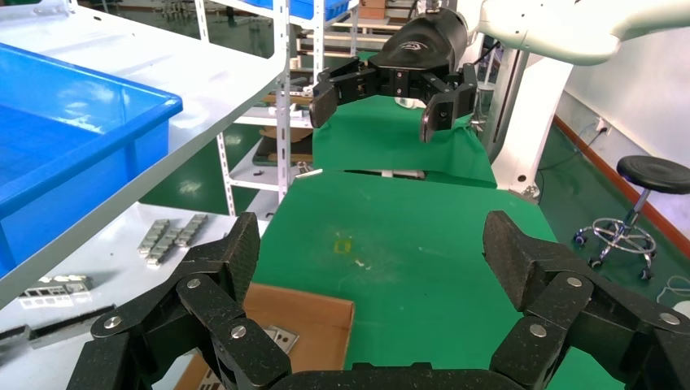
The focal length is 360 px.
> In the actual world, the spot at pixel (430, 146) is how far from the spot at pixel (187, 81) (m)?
1.01 meters.
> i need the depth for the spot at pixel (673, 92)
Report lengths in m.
2.32 meters.
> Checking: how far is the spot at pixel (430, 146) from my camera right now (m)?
1.40 meters.
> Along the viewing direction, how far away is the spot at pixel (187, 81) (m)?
0.59 meters.
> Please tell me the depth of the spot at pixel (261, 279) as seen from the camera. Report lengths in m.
0.61 meters.
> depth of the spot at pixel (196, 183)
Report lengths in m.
2.24 meters.
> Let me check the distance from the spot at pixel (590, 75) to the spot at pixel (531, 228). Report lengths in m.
3.21 meters.
